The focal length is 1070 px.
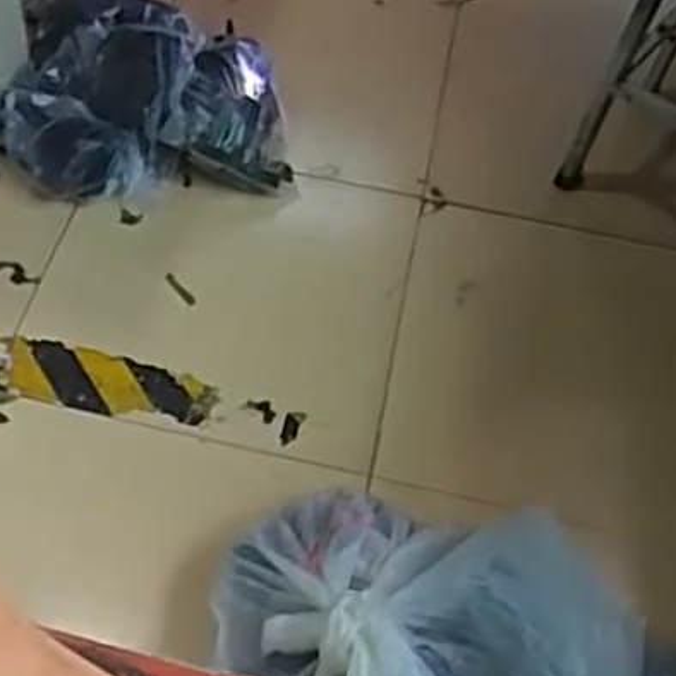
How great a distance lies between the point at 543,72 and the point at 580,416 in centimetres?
65.6

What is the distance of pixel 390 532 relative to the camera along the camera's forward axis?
1128mm

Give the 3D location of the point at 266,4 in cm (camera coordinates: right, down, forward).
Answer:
(-12.4, -58.4, 184.2)

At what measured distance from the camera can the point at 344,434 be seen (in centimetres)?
135.7

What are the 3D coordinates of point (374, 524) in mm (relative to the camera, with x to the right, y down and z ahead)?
(37, 194, 1132)

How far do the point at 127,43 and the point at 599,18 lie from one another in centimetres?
82.5

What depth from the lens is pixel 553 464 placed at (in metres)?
1.371

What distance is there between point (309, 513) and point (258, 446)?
0.189 metres

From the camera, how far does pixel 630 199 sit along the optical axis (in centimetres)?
164.5

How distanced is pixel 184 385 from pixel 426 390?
1.036ft

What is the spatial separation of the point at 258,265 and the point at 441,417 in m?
0.337

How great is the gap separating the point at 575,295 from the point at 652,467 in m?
0.276

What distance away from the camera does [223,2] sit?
5.990 ft

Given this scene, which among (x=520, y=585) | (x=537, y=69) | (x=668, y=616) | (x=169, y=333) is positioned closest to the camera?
(x=520, y=585)

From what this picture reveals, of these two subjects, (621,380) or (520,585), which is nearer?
(520,585)

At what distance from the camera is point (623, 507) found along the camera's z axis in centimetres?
133.8

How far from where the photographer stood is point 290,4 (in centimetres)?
184.9

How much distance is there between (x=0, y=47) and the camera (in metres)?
1.548

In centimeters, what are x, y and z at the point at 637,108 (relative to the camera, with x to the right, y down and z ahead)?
(42.3, -32.6, 153.7)

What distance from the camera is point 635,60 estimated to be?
1.517 m

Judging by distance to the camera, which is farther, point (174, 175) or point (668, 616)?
point (174, 175)

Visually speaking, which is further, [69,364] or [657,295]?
[657,295]

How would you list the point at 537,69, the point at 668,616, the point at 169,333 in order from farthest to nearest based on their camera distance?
the point at 537,69 → the point at 169,333 → the point at 668,616
